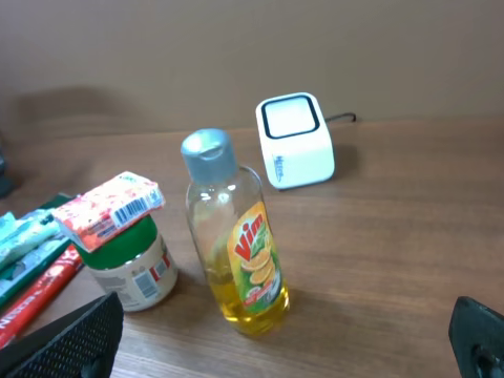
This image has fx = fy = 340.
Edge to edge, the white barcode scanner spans 87 mm.
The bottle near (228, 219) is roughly 52 mm across.
